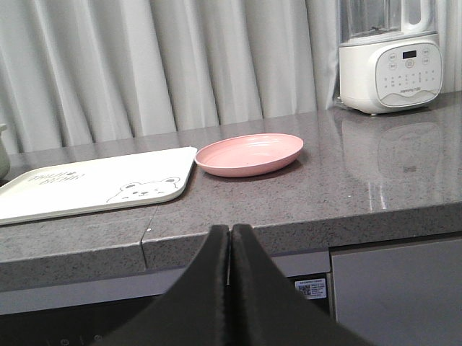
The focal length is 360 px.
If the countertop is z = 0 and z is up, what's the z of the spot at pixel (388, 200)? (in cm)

about 0.0 cm

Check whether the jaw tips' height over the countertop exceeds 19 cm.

no

